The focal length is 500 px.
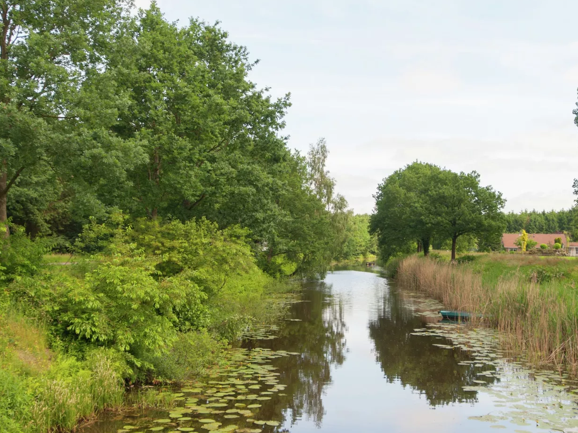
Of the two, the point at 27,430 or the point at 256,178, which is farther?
the point at 256,178

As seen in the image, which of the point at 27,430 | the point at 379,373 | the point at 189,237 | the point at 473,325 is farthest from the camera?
the point at 473,325

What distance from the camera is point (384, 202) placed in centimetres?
6094

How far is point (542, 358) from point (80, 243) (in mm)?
13010

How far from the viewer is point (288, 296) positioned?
106ft

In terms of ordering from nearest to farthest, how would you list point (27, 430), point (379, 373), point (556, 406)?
point (27, 430) < point (556, 406) < point (379, 373)

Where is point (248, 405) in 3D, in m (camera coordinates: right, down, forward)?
(-0.76, 3.60, 9.35)

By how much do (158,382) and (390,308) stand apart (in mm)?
18092

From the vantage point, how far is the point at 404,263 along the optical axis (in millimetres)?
44362

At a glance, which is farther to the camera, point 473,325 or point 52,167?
point 473,325

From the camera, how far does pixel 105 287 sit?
10121mm

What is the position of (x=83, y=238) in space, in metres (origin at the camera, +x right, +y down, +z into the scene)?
(-6.01, 0.64, 14.88)

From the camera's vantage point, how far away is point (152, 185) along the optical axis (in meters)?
19.3

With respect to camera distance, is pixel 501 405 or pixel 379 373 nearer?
pixel 501 405

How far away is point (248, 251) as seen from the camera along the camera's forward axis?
56.6ft

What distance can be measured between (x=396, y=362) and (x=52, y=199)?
28.9 meters

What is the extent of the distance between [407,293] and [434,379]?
77.5ft

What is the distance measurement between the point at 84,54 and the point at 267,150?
1122 cm

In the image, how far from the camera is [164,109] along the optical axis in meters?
19.7

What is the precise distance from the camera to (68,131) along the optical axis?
13480 millimetres

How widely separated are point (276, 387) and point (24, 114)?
8.48 meters

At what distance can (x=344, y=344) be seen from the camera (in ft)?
55.5

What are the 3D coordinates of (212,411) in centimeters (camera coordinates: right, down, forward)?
(-138, 351, 891)
